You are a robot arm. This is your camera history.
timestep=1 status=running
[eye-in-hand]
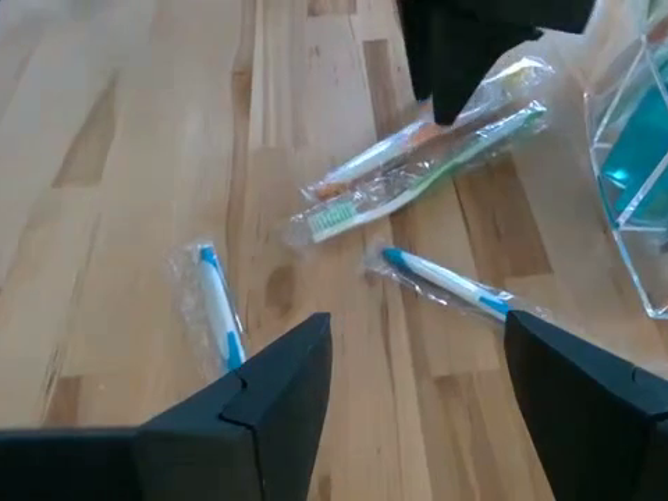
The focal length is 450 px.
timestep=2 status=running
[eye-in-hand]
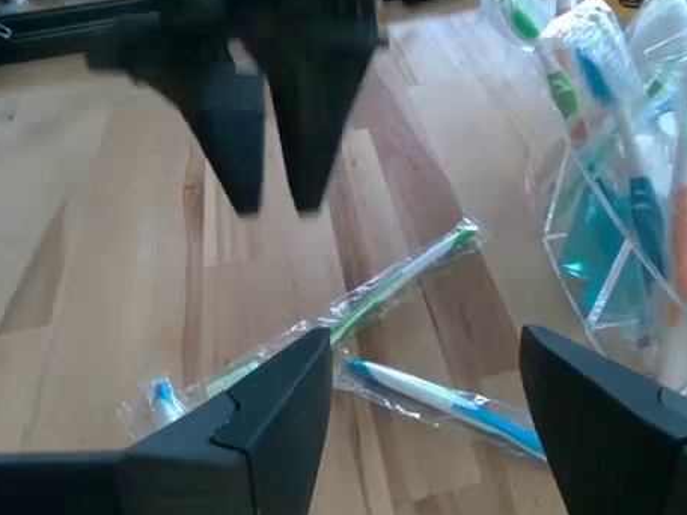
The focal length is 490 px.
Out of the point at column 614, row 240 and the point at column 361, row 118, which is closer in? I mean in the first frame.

The point at column 614, row 240.

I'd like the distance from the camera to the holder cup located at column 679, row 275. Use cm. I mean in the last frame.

17.9 cm.

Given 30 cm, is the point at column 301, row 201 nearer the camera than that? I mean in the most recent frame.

Yes.

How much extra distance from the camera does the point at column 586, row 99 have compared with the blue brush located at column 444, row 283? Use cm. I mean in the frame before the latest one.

7.5 cm.

